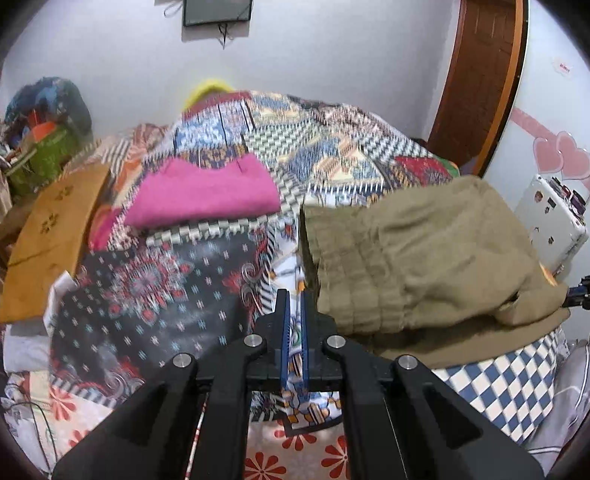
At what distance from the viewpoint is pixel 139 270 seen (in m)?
0.205

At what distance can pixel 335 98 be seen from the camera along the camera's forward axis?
1.517m

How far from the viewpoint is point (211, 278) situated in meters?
0.215

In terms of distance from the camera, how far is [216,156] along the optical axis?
0.477 m

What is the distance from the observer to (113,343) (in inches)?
5.44

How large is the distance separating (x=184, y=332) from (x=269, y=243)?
0.142 m

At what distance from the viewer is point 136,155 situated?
0.669 m

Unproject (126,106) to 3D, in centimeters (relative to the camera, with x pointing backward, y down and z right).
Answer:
(-97.4, -83.7, -106.7)

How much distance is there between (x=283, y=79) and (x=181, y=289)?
5.161ft

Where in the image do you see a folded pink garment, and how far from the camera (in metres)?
[206,196], 0.330 metres

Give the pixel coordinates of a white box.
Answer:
(551, 222)

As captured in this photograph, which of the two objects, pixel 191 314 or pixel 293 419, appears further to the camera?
pixel 191 314

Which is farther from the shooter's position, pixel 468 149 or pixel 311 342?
pixel 468 149

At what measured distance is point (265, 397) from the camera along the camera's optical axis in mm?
169

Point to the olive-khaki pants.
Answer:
(420, 254)

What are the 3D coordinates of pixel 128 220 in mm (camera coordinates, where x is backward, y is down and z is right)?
(-276, -29, -248)

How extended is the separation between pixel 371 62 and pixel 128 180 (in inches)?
71.90

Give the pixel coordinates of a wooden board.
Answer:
[49, 237]

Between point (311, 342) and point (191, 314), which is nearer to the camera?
point (311, 342)

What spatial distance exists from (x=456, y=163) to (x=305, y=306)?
2.396 meters

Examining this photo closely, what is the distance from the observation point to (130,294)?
178 millimetres
